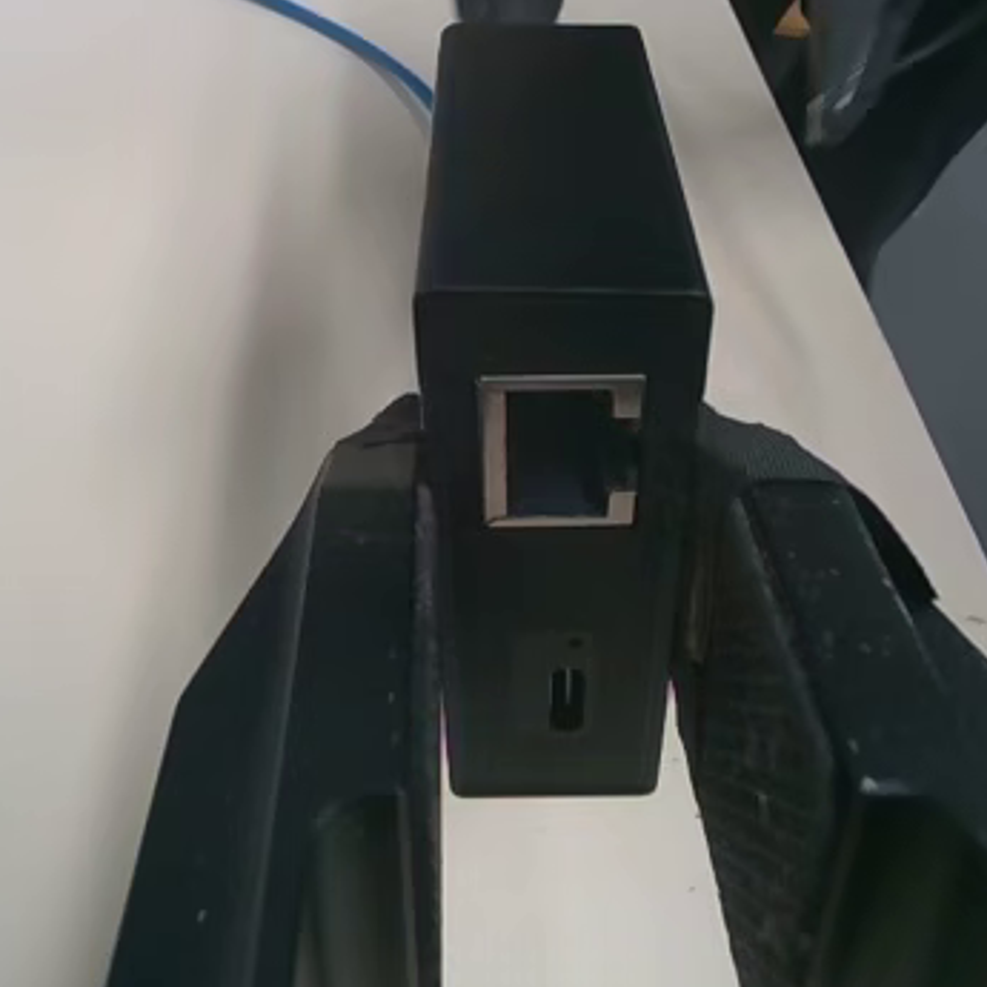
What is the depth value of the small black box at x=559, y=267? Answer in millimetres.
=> 80 mm
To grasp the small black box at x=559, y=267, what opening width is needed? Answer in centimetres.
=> 1.9 cm
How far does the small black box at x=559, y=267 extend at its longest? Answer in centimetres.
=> 7.1 cm
